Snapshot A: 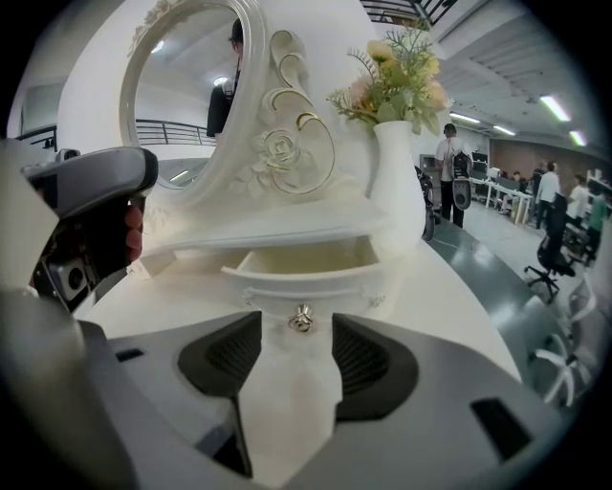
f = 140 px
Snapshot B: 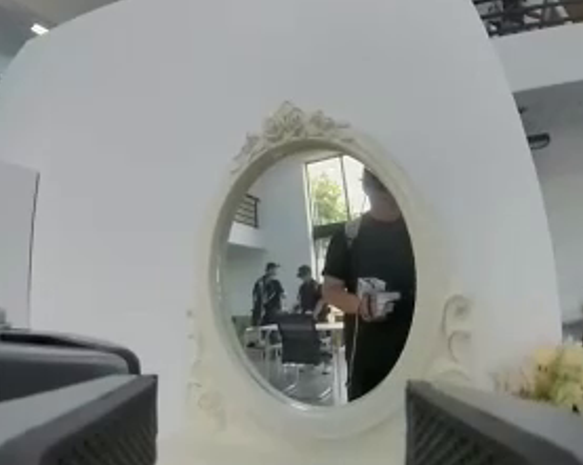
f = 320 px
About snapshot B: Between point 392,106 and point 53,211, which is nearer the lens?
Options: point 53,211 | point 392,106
point 392,106

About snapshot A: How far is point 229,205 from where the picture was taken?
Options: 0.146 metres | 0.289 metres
0.289 metres

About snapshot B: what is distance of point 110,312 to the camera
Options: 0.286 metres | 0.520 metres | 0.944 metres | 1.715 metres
0.944 metres

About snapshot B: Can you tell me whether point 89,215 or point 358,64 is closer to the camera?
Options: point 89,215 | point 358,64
point 358,64

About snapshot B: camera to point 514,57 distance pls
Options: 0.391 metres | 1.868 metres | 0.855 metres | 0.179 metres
1.868 metres

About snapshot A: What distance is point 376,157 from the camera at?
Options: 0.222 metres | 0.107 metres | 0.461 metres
0.222 metres

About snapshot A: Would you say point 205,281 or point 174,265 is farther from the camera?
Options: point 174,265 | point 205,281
point 174,265

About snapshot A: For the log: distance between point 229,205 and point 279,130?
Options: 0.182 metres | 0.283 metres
0.182 metres

